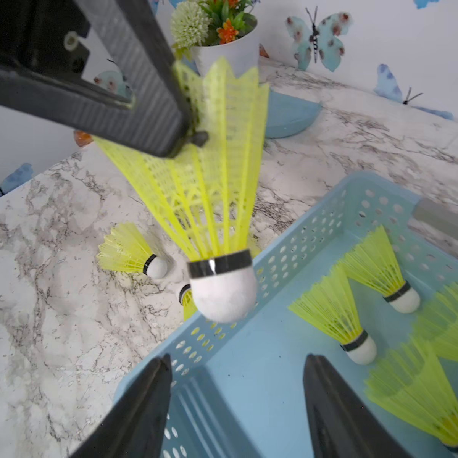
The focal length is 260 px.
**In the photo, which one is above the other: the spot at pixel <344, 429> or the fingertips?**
The fingertips

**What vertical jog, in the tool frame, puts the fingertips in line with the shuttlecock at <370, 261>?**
5.0 centimetres down

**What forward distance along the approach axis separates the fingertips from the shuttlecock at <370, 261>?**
Approximately 14.6 centimetres

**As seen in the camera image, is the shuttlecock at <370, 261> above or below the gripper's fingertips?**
Above

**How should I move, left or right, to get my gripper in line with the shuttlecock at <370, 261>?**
Right

